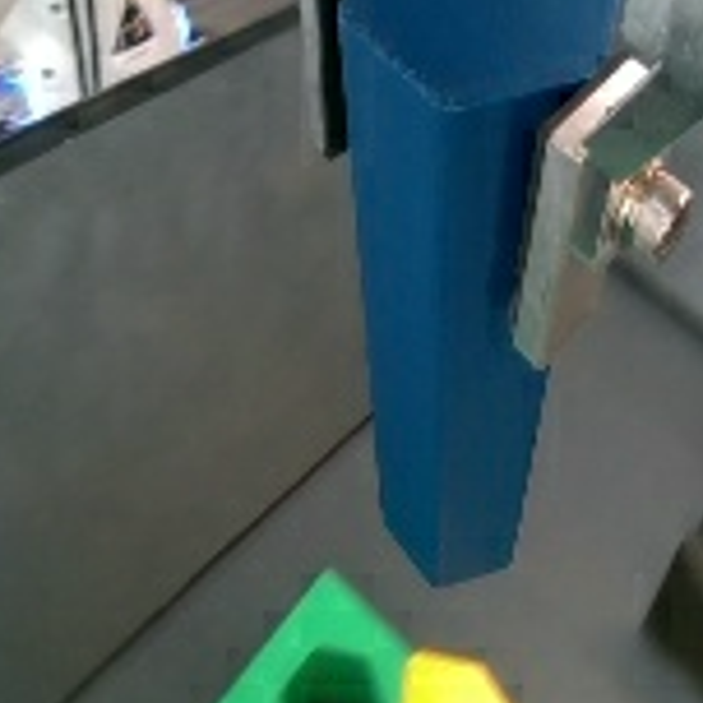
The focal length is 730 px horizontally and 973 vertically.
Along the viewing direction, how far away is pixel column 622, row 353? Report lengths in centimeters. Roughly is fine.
Around 58 cm.
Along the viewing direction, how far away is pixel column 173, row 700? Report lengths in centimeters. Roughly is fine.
42 cm, roughly.
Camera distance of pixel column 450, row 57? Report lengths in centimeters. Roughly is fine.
Pixel column 450, row 57 sits about 12 cm away.
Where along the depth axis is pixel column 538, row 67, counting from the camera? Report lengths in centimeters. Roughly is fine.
12 cm, roughly.
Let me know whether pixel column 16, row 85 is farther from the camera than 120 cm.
no
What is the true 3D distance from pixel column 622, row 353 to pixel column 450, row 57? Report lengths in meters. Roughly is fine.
0.50 m
